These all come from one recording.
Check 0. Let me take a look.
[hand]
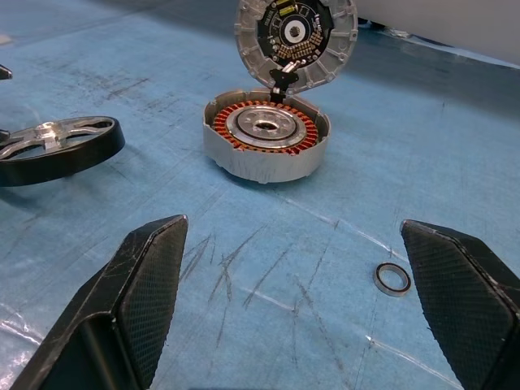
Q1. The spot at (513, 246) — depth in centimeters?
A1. 21.8

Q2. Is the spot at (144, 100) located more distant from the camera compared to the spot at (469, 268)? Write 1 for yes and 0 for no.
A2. 1

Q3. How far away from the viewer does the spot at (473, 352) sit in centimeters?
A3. 6.9

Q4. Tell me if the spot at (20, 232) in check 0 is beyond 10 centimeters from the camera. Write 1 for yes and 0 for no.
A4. 1

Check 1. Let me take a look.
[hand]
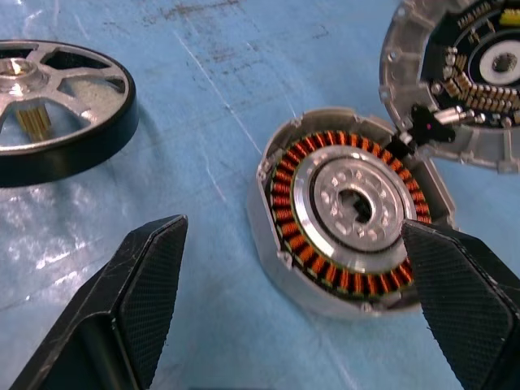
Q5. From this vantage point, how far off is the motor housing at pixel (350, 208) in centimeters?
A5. 14.0

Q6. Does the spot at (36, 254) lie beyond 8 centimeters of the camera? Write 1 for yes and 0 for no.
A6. 1

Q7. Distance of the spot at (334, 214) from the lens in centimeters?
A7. 13.5

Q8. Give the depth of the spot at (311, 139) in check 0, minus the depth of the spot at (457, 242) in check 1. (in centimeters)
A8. 15.9

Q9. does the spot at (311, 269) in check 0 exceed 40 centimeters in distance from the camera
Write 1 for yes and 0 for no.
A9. 0

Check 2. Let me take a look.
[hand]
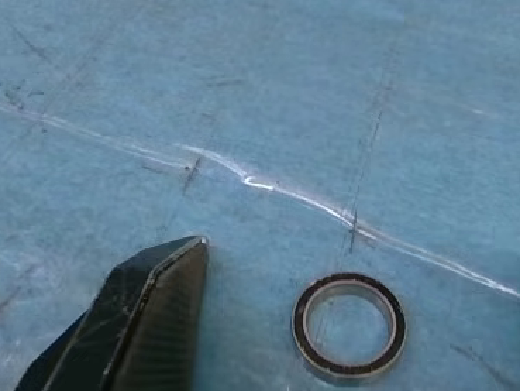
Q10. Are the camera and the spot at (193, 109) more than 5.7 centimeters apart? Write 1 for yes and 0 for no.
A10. 1

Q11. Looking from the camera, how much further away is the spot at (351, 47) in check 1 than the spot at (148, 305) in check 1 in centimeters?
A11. 18.0

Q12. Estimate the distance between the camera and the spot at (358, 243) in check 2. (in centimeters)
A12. 11.3

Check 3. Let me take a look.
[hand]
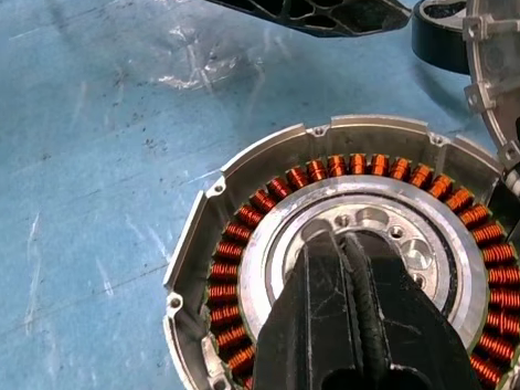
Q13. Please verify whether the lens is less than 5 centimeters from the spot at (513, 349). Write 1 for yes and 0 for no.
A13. 0

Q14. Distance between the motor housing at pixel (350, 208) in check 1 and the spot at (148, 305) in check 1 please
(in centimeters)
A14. 9.8

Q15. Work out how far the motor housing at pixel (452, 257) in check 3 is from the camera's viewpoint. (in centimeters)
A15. 10.2

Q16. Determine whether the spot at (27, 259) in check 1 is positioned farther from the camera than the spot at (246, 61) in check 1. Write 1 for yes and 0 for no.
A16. 0

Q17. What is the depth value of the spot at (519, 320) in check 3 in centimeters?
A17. 9.7

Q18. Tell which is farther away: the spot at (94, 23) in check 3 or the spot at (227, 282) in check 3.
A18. spot at (94, 23) in check 3

